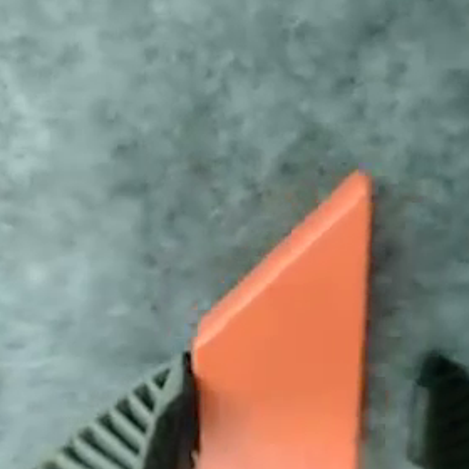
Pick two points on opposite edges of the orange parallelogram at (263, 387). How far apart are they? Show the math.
Real span ≈ 2.5 cm
Edges: (198, 385), (364, 391)
Span in the image = √((364 − 198)² + (391 − 385)²) = 166 px
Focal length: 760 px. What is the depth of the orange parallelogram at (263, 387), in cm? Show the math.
Depth = focal length × real span ÷ span in the image = 760 × 2.5 ÷ 166 = 11.4 cm
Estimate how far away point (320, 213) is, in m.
0.107
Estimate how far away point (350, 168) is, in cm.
10.8
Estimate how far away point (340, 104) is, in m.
0.105
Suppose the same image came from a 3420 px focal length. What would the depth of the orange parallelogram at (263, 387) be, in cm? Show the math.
Depth = focal length × real span ÷ span in the image = 3420 × 2.5 ÷ 166 = 51.5 cm
